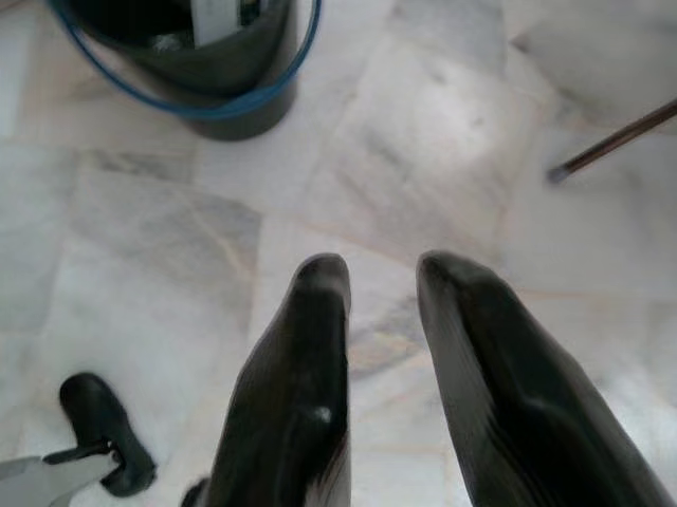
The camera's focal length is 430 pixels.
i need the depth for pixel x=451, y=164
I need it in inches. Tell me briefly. Looks like 28.6 inches.
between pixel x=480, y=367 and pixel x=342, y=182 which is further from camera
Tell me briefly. Pixel x=342, y=182, by depth.
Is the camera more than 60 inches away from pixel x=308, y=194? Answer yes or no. No
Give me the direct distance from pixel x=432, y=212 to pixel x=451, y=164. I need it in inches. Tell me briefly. 3.6 inches or so.
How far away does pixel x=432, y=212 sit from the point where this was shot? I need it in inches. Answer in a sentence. I'd estimate 28.0 inches.
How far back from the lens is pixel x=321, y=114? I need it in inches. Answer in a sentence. It's about 29.0 inches away.
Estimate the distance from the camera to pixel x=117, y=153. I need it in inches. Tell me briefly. Somewhere near 28.4 inches.
